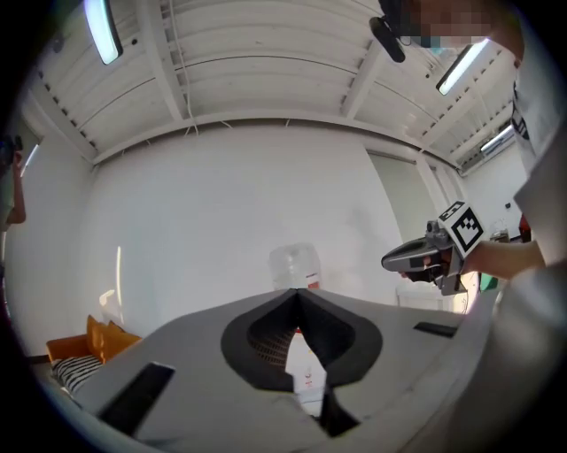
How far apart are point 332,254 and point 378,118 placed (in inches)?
74.84

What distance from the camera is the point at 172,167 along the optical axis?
100.9cm

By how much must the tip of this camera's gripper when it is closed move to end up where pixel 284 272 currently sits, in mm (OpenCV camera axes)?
(-31, 184, 496)

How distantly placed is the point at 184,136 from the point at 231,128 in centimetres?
57.8

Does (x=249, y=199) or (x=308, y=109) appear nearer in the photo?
(x=249, y=199)

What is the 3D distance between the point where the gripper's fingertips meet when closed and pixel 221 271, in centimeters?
88.8

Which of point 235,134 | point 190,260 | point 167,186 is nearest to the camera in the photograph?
point 190,260

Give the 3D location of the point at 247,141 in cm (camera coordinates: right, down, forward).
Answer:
(-42.9, -83.8, 120.5)

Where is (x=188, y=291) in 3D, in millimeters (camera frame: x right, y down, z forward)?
(-697, 474, 728)

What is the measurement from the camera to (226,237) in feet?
2.921

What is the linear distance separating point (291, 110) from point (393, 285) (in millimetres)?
1951

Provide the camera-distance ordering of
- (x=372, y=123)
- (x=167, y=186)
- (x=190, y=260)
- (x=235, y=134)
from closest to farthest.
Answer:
(x=190, y=260)
(x=167, y=186)
(x=235, y=134)
(x=372, y=123)

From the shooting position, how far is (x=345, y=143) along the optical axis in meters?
1.389

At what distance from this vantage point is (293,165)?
1.167 meters

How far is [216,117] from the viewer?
1054 millimetres

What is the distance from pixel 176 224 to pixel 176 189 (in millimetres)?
332

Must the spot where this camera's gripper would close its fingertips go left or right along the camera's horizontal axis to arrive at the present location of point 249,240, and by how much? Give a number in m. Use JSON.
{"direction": "left", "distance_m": 0.290}

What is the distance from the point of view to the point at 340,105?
122.9 cm

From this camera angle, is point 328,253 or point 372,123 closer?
point 328,253

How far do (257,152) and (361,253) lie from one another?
1290 mm

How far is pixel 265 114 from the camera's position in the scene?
45.07 inches

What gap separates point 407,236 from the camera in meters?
1.234

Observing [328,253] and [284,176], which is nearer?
[328,253]

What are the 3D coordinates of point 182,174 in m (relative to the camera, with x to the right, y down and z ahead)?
(-0.995, -0.447, 0.999)

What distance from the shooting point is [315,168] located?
3.899ft

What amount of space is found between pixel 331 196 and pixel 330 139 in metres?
0.802

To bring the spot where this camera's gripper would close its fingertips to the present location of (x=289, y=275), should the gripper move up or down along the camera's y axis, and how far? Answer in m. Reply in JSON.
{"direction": "down", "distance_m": 0.194}
